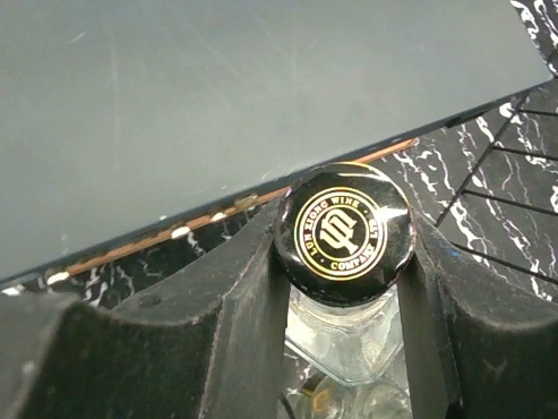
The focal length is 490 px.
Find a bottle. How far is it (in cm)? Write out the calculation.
Position in the image: (344, 221)
Edges: (283, 267), (394, 280)
Size in pixels = sqrt((394 - 283)^2 + (280 - 267)^2) = 112 px
Actual size ≈ 2.4 cm
Depth = focal length * actual size / size in pixels = 490 * 2.4 / 112 = 10.5 cm
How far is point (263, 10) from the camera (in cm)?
32.6
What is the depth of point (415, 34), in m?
0.356
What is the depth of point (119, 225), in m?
0.262
